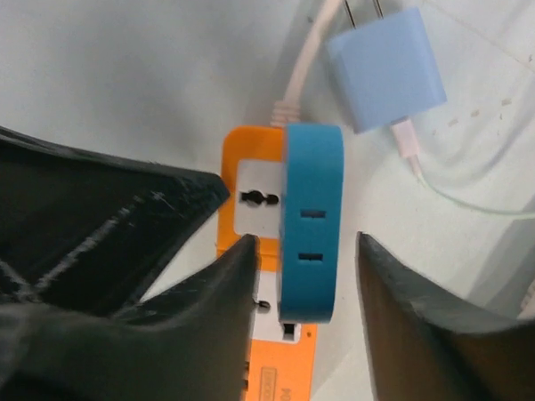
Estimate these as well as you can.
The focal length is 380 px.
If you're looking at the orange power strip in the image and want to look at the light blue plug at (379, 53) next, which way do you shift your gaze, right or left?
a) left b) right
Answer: b
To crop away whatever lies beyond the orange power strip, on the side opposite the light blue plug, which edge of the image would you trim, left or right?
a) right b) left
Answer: b
